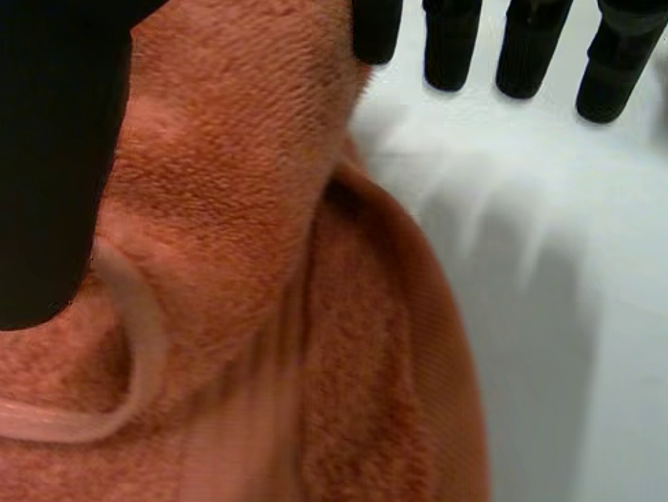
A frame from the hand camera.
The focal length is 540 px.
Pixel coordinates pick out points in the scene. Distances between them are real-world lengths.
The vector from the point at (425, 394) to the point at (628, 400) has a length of 6 centimetres.
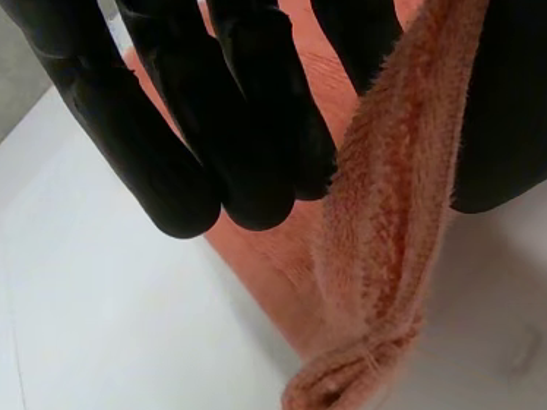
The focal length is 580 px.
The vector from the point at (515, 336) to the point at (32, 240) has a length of 35 centimetres.
